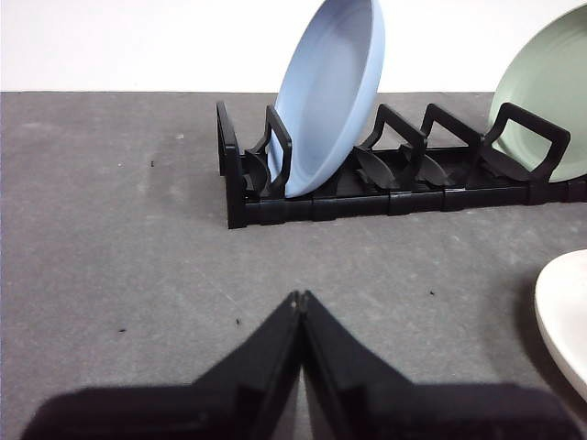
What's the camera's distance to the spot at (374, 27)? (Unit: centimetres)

~30.2 centimetres

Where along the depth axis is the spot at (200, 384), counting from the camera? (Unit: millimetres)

~79 millimetres

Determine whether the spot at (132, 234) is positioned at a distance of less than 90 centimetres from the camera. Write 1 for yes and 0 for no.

1

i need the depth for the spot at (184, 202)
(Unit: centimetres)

~40.6 centimetres

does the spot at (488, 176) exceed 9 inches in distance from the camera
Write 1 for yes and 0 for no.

1

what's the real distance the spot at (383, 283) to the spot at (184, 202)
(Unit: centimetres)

~20.7 centimetres

